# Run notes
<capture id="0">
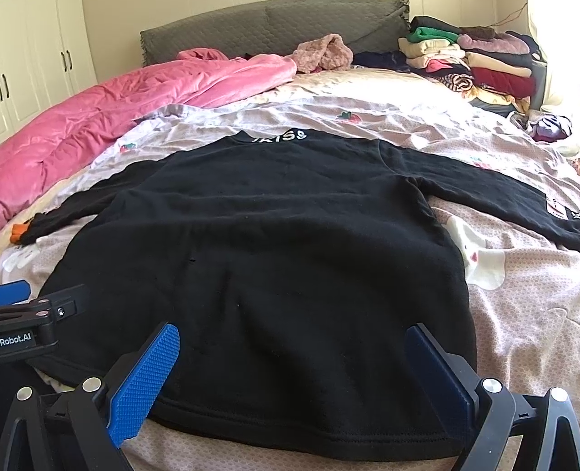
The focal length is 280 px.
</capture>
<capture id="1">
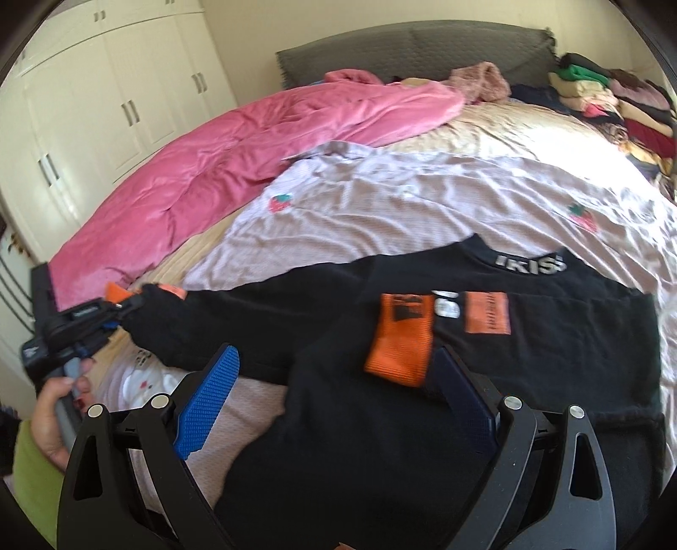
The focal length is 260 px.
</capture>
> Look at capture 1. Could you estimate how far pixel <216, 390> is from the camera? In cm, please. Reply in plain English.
Approximately 8.9 centimetres.
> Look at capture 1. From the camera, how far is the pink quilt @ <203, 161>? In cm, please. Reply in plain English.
About 71.7 centimetres.
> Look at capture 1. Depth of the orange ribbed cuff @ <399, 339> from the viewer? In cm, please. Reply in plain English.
Roughly 22.0 centimetres.
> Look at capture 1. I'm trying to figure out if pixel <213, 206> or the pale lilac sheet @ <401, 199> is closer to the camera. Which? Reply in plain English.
Closer: the pale lilac sheet @ <401, 199>
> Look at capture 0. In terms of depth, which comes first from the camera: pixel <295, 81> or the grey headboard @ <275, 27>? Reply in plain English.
Should be pixel <295, 81>.
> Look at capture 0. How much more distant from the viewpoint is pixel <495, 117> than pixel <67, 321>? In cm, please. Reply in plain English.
Estimated 38.4 centimetres.
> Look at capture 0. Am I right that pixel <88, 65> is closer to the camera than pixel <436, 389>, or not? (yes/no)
no
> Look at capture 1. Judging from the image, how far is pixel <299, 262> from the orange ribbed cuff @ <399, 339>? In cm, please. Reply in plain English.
The distance is about 18.8 centimetres.
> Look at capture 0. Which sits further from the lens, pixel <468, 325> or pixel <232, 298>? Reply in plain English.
Looks like pixel <232, 298>.
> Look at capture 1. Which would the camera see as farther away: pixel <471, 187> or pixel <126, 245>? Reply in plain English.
Pixel <126, 245> lies farther out.
